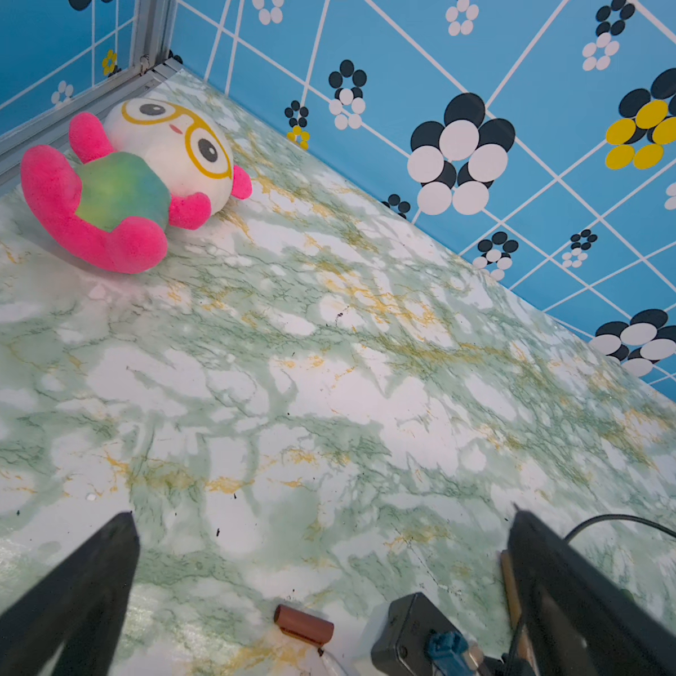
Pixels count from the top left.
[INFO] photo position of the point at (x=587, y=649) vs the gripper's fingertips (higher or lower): Lower.
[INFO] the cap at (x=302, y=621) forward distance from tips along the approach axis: 8 cm.
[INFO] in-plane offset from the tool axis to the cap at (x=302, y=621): 1 cm to the left, 20 cm down.
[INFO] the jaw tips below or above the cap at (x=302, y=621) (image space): Above.
